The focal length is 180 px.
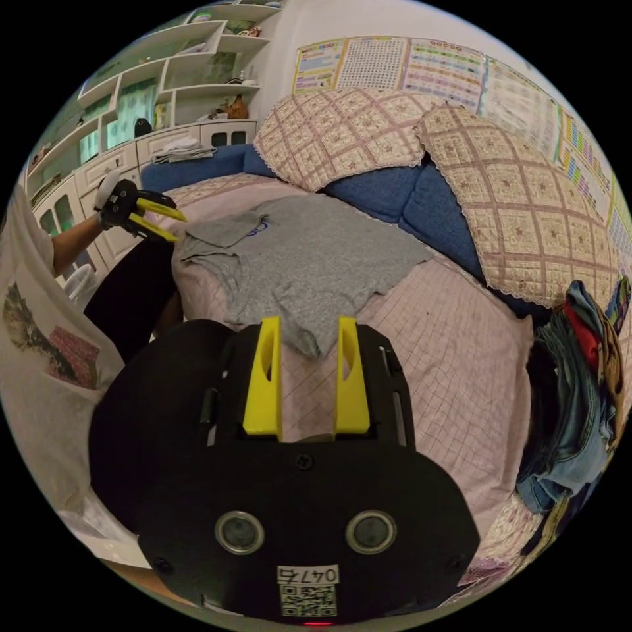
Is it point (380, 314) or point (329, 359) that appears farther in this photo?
point (380, 314)

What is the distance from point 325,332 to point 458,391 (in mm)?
258

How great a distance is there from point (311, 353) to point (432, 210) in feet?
2.082

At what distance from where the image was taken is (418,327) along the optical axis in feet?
1.078

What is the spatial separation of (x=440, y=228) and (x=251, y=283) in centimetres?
62.0

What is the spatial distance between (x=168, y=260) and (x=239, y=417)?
1.851 ft

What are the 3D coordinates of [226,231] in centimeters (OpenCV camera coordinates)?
(-25.2, -24.4, 42.6)

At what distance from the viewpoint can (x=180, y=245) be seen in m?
0.397

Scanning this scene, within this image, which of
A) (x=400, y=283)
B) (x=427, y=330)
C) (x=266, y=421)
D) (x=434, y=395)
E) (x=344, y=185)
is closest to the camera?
(x=266, y=421)

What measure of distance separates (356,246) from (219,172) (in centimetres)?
116.1

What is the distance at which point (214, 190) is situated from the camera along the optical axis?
70.1 cm

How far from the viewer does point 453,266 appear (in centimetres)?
53.2

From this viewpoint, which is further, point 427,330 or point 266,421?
point 427,330

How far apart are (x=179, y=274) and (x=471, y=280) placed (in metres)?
0.878

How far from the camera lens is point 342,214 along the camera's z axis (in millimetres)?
576

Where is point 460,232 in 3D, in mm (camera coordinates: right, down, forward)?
(460, -293, 456)

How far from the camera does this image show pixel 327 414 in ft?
0.761

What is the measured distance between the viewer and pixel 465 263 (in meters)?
0.505

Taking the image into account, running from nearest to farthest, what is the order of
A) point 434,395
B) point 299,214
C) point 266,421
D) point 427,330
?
1. point 266,421
2. point 434,395
3. point 427,330
4. point 299,214

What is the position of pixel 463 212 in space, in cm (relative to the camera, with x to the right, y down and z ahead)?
(45.8, -35.1, 41.9)

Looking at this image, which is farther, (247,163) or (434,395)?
(247,163)

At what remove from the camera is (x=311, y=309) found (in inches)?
12.12

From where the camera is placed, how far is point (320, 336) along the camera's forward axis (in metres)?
0.282
